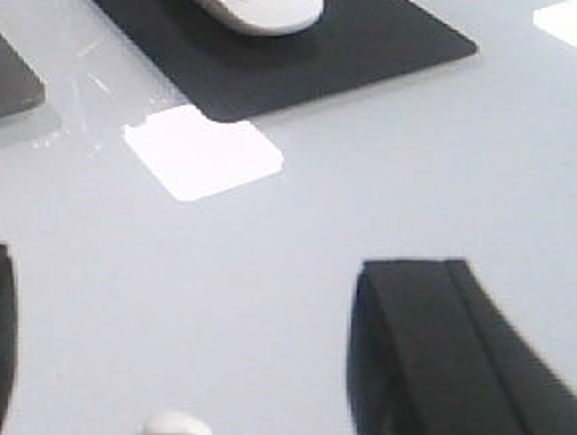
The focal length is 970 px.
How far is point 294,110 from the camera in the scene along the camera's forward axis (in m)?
0.458

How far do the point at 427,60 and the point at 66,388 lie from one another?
0.883 feet

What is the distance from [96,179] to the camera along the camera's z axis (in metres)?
0.404

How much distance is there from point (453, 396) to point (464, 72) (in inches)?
16.71

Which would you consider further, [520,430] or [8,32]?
[8,32]

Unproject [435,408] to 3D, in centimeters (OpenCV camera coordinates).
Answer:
(1.3, 1.6, 9.0)

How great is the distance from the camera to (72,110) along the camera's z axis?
1.450 feet

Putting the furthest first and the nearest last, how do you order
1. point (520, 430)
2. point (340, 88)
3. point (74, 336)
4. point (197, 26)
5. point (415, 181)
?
point (197, 26), point (340, 88), point (415, 181), point (74, 336), point (520, 430)

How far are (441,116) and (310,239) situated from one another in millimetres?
114

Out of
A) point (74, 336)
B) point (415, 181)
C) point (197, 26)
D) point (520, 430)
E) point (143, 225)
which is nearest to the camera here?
point (520, 430)

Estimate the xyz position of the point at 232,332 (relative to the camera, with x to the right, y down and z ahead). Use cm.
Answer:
(-2.0, 4.0, 34.6)

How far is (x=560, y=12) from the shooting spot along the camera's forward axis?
56.2cm

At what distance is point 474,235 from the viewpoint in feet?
1.315

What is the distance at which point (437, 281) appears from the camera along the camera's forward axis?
0.359 feet

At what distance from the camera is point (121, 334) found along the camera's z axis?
0.340 m

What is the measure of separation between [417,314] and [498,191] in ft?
1.084

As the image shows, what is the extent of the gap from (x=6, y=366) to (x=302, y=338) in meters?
0.244

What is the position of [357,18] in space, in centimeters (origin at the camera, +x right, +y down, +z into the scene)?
(3.9, -10.9, 53.2)

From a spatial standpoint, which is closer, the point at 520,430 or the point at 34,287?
the point at 520,430

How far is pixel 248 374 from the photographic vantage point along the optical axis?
33.3 cm

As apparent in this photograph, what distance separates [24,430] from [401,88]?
0.258 m

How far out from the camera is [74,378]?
0.324 m

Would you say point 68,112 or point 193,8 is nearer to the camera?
point 68,112
